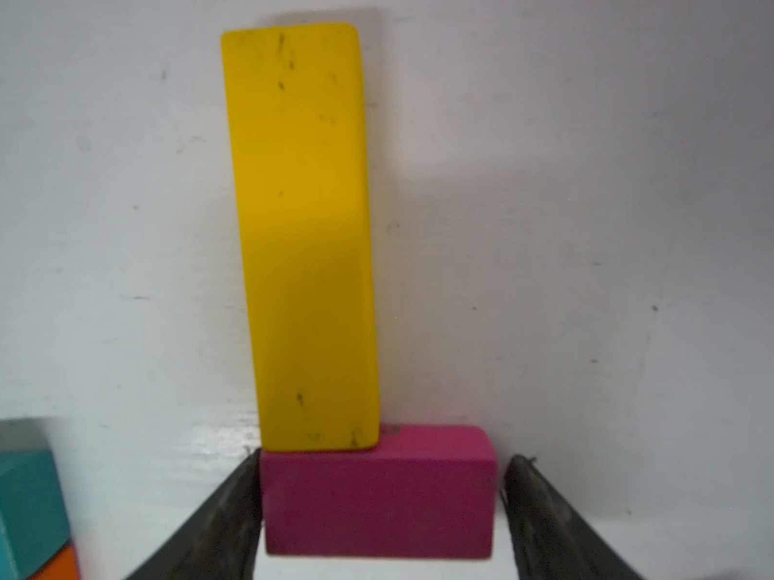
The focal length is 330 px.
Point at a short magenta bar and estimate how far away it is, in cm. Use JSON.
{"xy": [379, 494], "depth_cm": 8.5}
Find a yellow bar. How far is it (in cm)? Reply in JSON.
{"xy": [305, 236], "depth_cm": 7.7}
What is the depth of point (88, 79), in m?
0.084
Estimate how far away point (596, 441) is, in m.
0.097
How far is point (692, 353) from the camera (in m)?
0.093
